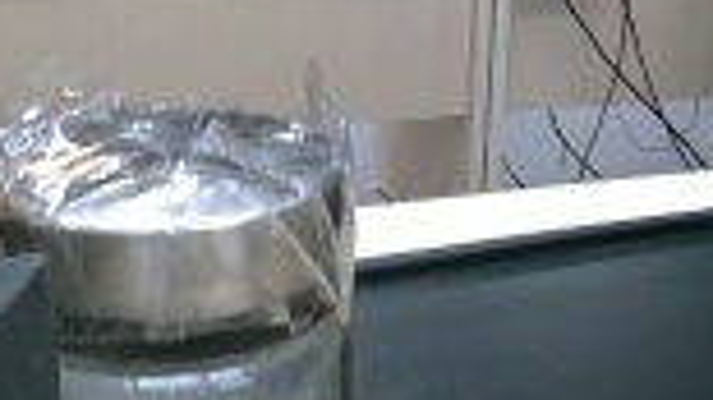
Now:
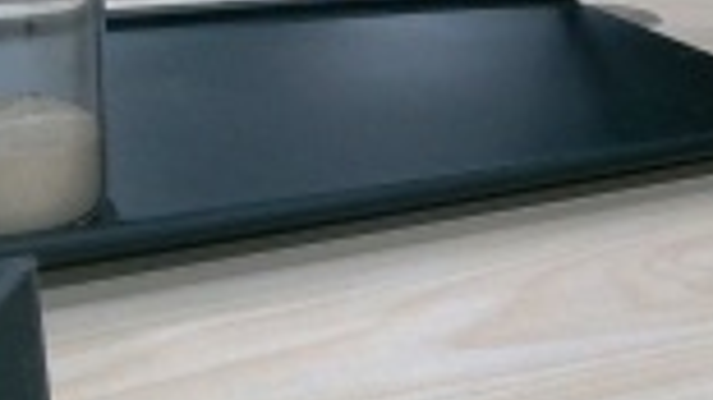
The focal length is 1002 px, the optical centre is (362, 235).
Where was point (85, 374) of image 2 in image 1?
out of view
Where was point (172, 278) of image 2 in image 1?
out of view
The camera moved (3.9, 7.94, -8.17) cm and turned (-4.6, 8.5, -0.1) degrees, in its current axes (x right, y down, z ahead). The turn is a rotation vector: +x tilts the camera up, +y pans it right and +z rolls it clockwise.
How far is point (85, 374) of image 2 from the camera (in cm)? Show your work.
In image 1: out of view, so can't triangulate
Depth ≈ 22.5 cm
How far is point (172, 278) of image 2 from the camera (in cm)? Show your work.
In image 1: out of view, so can't triangulate
Depth ≈ 26.6 cm
